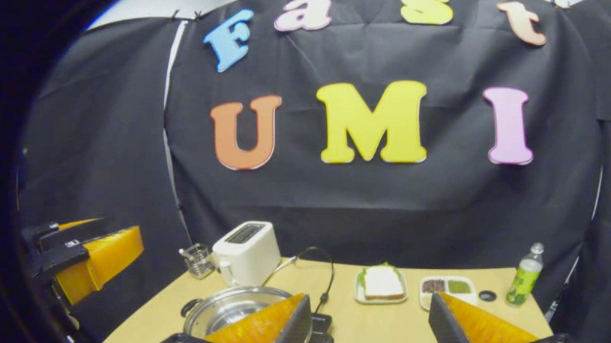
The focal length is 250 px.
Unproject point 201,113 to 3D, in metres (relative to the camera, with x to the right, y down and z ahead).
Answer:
(-0.441, -0.279, 0.909)

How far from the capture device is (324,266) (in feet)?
2.44

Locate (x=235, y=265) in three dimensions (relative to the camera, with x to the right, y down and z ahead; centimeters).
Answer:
(-20.5, 27.6, 59.8)

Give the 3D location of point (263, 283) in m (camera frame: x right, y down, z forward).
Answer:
(-0.150, 0.381, 0.671)

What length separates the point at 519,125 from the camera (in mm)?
566

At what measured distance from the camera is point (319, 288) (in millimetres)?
627

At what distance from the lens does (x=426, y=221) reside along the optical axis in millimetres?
736

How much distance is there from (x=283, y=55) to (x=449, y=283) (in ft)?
3.44

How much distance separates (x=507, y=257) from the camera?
24.49 inches

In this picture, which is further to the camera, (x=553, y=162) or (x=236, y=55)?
(x=236, y=55)

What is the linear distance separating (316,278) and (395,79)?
0.78m

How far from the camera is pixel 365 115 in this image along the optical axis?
2.559ft

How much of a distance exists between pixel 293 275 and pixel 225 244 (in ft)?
0.81

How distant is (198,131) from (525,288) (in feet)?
4.08

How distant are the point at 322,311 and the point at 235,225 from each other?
54.7 centimetres

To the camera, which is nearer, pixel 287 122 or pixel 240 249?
pixel 240 249

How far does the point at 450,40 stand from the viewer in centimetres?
62.3

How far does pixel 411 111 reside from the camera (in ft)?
2.36

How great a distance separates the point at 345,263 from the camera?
86.0 centimetres

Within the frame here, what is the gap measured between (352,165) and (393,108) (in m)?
0.26
